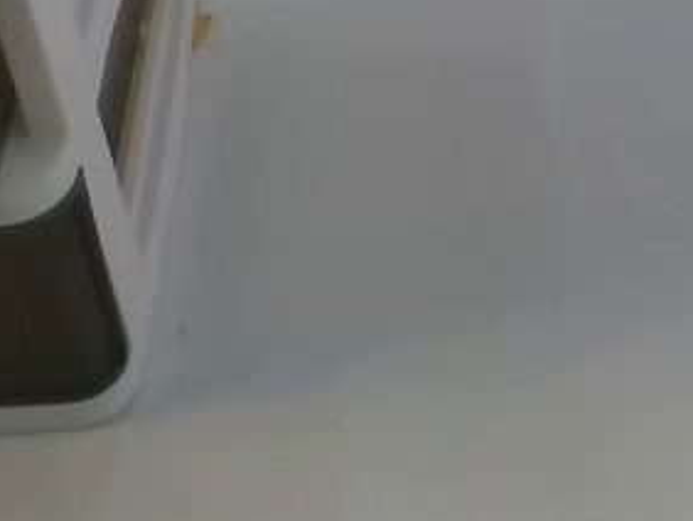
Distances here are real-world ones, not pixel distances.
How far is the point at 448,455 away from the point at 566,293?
0.07 meters

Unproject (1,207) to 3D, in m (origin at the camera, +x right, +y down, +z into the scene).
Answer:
(-0.091, -0.014, 0.392)

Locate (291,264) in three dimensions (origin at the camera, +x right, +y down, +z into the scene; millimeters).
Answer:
(-18, 1, 499)

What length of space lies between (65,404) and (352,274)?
105mm

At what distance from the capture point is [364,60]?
0.56 metres

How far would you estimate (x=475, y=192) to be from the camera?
0.52m

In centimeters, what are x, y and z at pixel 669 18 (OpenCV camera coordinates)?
(12.0, -9.0, 56.9)

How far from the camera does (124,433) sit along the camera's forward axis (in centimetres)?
45.7

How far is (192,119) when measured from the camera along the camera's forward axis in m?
0.55

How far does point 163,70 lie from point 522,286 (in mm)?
147

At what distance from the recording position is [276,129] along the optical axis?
1.783 ft

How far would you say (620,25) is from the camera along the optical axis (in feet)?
1.86

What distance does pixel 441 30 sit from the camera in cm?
57.3

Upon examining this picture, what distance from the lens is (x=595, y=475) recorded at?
0.44m

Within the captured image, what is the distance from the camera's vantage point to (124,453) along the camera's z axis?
1.485 feet

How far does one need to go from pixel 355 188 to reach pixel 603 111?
0.09m

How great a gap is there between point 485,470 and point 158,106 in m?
0.17

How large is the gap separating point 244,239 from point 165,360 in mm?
56
